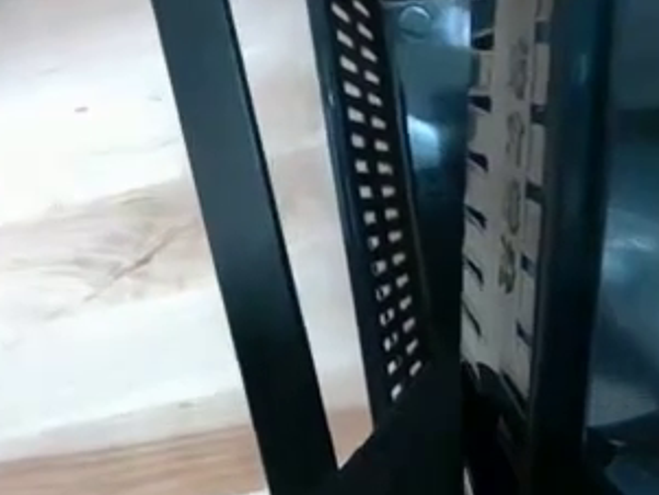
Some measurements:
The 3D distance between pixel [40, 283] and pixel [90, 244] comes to 28 mm.
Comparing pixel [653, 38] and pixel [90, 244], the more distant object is pixel [90, 244].
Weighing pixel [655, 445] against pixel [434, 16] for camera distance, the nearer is pixel [655, 445].
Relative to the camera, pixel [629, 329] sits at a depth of 193 mm.
